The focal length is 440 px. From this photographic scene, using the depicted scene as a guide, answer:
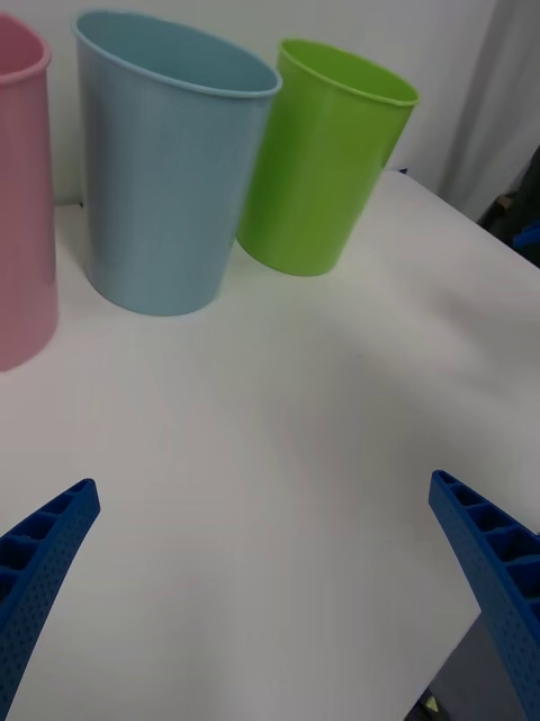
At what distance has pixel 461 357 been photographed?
557mm

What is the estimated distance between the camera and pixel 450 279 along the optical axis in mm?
690

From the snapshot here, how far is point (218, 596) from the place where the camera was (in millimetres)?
291

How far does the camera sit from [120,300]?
0.447 metres

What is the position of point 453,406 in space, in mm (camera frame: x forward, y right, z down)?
(489, 206, 48)

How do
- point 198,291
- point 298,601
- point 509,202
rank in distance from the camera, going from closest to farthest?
1. point 298,601
2. point 198,291
3. point 509,202

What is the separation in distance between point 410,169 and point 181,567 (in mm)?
973

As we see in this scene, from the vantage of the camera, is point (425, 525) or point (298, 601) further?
point (425, 525)

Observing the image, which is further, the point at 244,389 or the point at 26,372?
the point at 244,389

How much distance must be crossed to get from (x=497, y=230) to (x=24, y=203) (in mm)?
1640

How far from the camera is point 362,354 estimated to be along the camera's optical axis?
0.506 m

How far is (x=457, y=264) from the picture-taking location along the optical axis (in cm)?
73.6

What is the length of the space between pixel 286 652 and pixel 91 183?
1.277 ft

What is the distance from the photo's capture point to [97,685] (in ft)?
0.796

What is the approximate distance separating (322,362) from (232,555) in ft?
0.759

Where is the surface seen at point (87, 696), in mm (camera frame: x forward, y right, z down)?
(239, -99, 182)

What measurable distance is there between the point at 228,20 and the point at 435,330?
45.7cm

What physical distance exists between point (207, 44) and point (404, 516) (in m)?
0.460

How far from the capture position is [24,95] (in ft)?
0.812

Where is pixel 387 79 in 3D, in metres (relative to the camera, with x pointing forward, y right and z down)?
(0.526, 0.143, -0.340)

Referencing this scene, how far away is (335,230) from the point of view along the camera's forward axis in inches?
21.13

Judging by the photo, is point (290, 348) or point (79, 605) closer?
point (79, 605)

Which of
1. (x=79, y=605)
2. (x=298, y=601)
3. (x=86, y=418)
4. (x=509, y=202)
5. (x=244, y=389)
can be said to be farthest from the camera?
(x=509, y=202)
